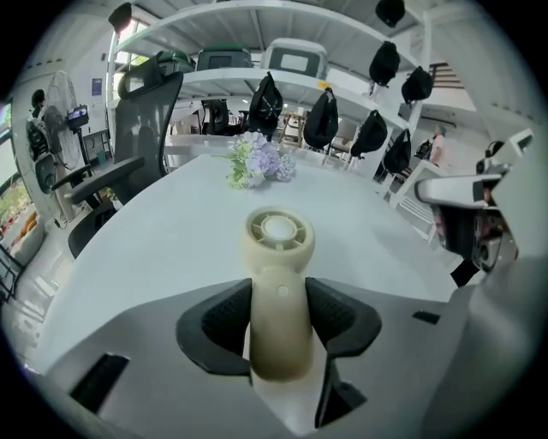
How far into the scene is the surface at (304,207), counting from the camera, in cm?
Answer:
Roughly 22.9 cm.
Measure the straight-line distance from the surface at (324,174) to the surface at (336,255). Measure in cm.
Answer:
Approximately 34.9 cm.
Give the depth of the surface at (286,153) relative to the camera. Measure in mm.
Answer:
It's about 317 mm away.
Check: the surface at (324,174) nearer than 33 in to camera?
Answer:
yes
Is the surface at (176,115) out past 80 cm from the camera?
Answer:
yes
